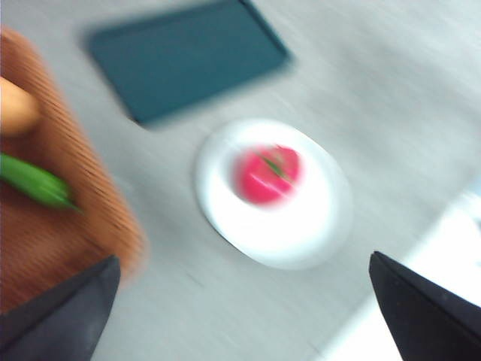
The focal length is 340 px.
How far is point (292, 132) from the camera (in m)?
0.463
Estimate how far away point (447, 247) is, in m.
0.489
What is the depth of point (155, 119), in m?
0.420
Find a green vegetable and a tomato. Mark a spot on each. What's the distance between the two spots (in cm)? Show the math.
Green vegetable: at (34, 183), depth ≈ 31.3 cm
Tomato: at (268, 175), depth ≈ 38.2 cm
Gap in the image plane ≈ 21.9 cm
Depth gap = 38.2 - 31.3 = 6.9 cm
Straight-line distance = √(gap in the image plane² + depth gap²) = √(21.9² + 6.9²) = 23.0 cm
